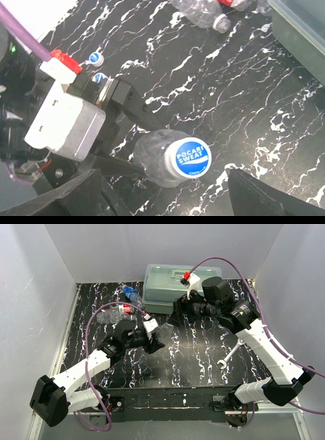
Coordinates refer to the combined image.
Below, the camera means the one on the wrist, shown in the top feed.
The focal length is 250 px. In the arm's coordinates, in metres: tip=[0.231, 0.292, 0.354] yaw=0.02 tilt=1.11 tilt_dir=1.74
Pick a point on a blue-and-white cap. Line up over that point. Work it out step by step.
Blue-and-white cap: pixel (187, 157)
Where the gripper would land: (176, 175)
Offset right in the picture ≈ 0.008 m
Offset up in the picture ≈ 0.013 m
Picture right, in the arm's axes = (cos(yaw), sin(yaw)) = (cos(0.02), sin(0.02)) = (1.000, 0.020)
Picture up, in the arm's axes = (-sin(yaw), cos(yaw)) = (-0.020, 1.000)
Move = offset right × picture right + offset up × picture up = 0.008 × (1.000, 0.020) + 0.013 × (-0.020, 1.000) = (0.008, 0.013) m
Goal = tip + move = (0.231, 0.292) + (0.008, 0.013) = (0.239, 0.305) m
Length of the move = √(0.008² + 0.013²) = 0.015 m
Already lined up (within 0.02 m)? 0.015 < 0.02, so yes
